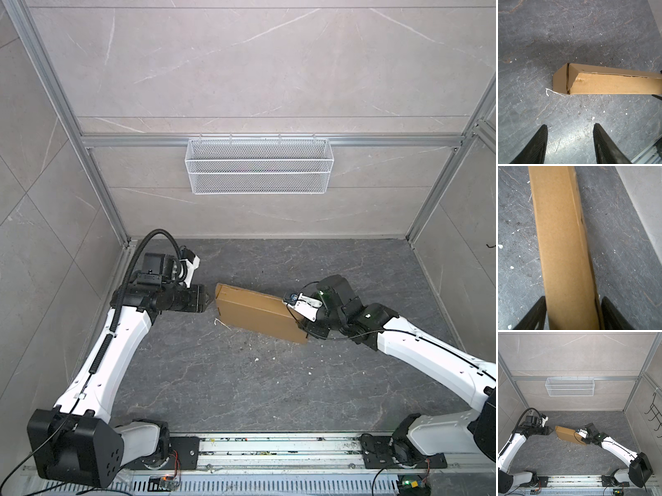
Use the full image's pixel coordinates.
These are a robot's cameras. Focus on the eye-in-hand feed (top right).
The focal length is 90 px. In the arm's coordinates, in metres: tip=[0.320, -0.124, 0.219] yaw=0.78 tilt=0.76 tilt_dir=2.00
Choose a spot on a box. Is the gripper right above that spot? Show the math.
Box: at (617, 83)
Spot straight below the gripper: (549, 111)
Gap right in the picture ~ 0.119 m
Gap up in the picture ~ 0.059 m
Picture right, in the arm's axes = (cos(yaw), sin(yaw)) = (cos(0.78), sin(0.78)) = (0.711, 0.703)
Picture up, in the arm's axes = (-sin(yaw), cos(yaw)) = (-0.703, 0.711)
Move = gap right * picture right + gap up * picture up = 0.119 * (0.711, 0.703) + 0.059 * (-0.703, 0.711) = (0.043, 0.126) m
New position = tip + move = (0.320, -0.124) + (0.043, 0.126) = (0.363, 0.002) m
Length of the move = sqrt(0.043**2 + 0.126**2) = 0.133 m
Lined up (within 0.02 m)? 0.133 >= 0.02, so no
